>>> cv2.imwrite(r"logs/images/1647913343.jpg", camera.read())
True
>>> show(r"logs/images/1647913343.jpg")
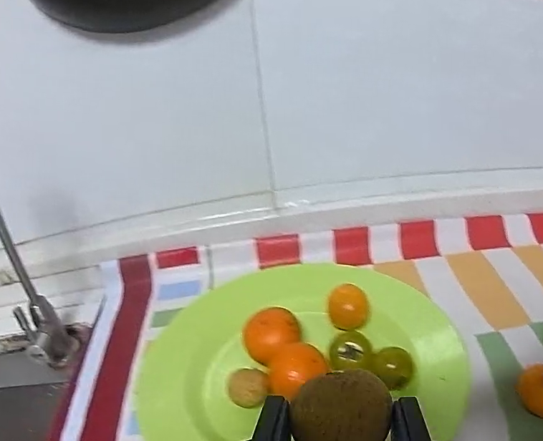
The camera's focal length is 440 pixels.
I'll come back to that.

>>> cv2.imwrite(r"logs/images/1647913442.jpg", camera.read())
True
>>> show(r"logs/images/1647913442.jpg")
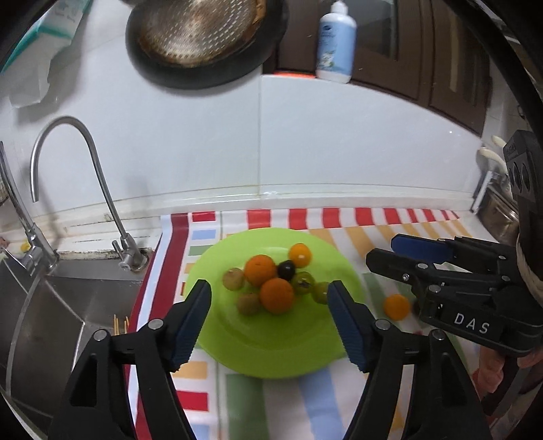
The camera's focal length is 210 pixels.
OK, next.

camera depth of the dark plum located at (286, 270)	9.9 inches
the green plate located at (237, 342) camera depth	7.5 inches
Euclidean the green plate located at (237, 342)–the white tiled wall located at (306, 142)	11.7 inches
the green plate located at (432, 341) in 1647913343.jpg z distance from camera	10.7 inches
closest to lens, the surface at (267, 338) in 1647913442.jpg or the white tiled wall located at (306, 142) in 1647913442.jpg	the surface at (267, 338) in 1647913442.jpg
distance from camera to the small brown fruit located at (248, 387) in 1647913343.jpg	9.8 inches
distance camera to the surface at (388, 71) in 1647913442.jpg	11.1 inches
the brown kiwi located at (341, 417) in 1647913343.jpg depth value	4.1 inches
